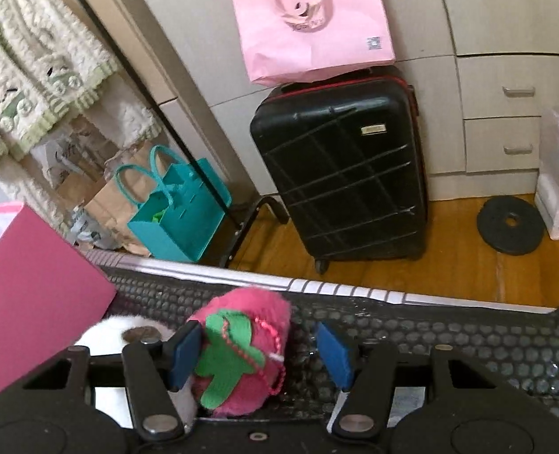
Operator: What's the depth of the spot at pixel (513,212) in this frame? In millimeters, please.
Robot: That's 863 millimeters.
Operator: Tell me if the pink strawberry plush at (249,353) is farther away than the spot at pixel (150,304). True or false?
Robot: false
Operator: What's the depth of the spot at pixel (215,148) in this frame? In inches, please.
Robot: It's roughly 46.2 inches from the lens.
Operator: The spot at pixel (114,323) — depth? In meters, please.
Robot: Maybe 0.124 meters.
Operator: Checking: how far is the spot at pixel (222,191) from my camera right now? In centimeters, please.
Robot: 110.0 centimeters or so.
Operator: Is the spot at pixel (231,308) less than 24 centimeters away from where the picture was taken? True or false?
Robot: true
